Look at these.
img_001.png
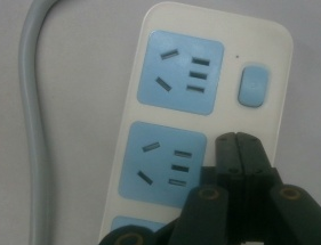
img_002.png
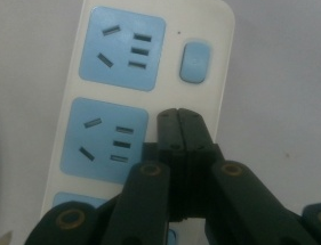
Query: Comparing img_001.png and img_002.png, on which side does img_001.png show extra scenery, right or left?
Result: left
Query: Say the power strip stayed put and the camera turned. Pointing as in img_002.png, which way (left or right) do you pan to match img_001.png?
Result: left
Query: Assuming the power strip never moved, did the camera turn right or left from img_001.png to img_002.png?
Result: right
